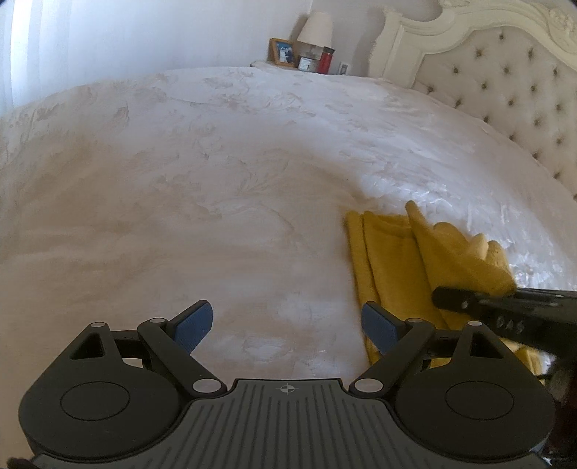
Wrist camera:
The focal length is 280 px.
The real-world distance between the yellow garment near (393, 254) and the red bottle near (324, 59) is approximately 136.2cm.
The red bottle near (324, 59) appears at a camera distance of 123.8cm.
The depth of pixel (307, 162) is 37.6cm.
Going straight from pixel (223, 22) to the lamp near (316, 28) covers 52.2cm.
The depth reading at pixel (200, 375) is 6.4cm.
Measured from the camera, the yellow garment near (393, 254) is 25.6cm away.
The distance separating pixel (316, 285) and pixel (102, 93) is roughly 47.3cm.
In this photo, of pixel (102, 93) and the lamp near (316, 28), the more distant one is the lamp near (316, 28).
